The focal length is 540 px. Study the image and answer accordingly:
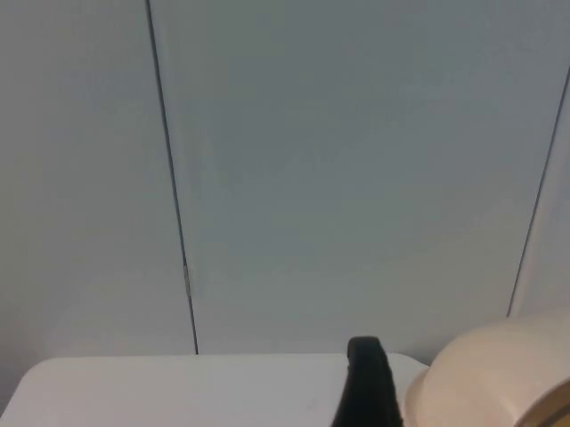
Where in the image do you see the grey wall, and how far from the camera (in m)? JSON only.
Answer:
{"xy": [355, 161], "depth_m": 0.572}

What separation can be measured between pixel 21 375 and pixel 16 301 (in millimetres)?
129

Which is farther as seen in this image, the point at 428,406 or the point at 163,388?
the point at 163,388

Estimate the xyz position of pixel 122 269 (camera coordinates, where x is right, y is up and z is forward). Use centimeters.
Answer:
(-19.4, -5.5, 64.1)

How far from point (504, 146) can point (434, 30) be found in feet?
0.48

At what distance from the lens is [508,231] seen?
62.3 cm

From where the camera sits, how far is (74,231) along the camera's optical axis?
612 millimetres

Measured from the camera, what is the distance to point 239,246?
0.63 m

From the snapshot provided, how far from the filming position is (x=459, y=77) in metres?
0.53

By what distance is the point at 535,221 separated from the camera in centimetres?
61.6

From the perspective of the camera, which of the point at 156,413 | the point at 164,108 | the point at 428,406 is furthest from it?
the point at 156,413

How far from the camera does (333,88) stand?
530mm

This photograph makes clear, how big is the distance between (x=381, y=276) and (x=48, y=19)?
1.438 ft

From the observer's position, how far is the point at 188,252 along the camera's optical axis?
63.0cm

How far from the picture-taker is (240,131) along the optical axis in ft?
1.81

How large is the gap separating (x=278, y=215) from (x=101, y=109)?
211mm

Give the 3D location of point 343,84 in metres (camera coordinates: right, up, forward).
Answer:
(0.053, 0.134, 0.528)

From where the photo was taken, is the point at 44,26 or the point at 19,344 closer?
the point at 44,26
